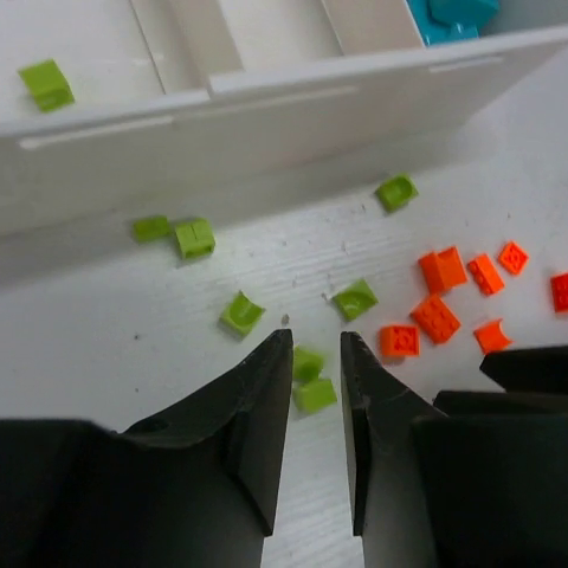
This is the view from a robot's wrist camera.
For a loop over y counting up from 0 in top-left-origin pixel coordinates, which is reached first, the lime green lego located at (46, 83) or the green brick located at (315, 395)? The lime green lego
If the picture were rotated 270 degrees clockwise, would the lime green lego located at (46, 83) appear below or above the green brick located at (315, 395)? Below
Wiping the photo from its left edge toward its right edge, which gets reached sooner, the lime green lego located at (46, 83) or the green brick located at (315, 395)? The lime green lego
